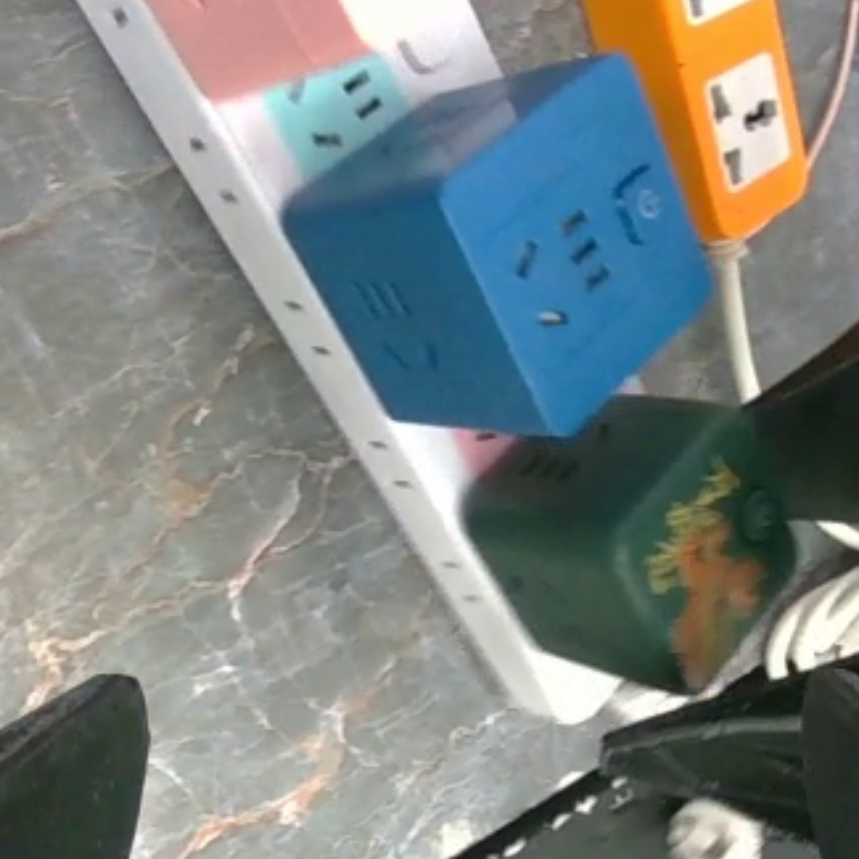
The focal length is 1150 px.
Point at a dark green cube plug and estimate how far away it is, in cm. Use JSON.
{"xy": [625, 519], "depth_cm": 25.9}
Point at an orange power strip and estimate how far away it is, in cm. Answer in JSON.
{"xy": [709, 83], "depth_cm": 33.5}
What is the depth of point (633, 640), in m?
0.273
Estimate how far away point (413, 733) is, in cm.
33.7
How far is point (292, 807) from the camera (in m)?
0.313
